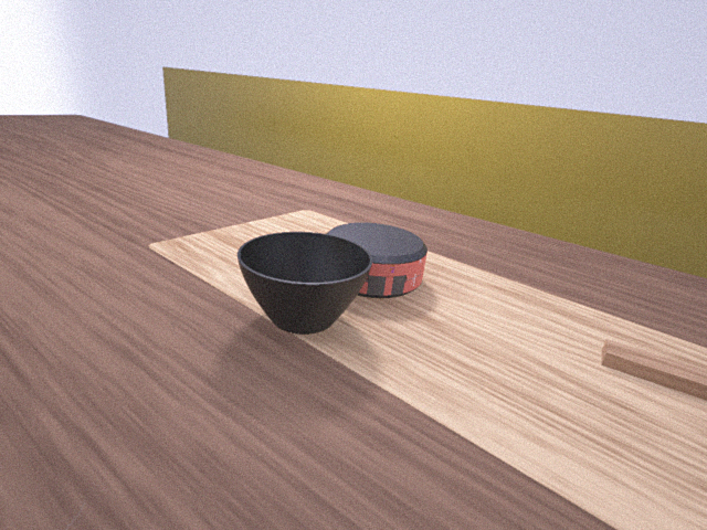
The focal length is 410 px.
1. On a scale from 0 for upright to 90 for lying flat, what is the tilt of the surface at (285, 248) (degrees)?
19
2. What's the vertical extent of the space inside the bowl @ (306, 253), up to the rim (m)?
0.044
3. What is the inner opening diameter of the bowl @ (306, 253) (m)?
0.081
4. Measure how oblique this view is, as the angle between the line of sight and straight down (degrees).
66
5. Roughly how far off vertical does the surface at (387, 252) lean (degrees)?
88
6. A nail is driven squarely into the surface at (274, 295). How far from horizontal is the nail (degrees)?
19
